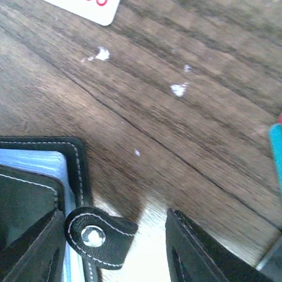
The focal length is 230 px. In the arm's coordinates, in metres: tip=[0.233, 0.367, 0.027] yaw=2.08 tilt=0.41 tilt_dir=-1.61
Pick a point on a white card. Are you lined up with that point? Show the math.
White card: pixel (86, 9)
Spot straight below the gripper: (116, 223)
Error right in the picture ≈ -0.016 m
Error up in the picture ≈ 0.086 m
Picture right, in the arm's axes = (cos(yaw), sin(yaw)) = (cos(2.08), sin(2.08)) = (-0.487, 0.873)
Picture up, in the arm's axes = (-sin(yaw), cos(yaw)) = (-0.873, -0.487)
Move = error right · picture right + error up · picture up = -0.016 · (-0.487, 0.873) + 0.086 · (-0.873, -0.487) = (-0.067, -0.056) m
Goal = tip + move = (0.233, 0.367) + (-0.067, -0.056) = (0.166, 0.311) m
Length of the move = √((-0.067)² + (-0.056)²) = 0.087 m
Lined up (within 0.02 m)? 0.087 ≥ 0.02, so no
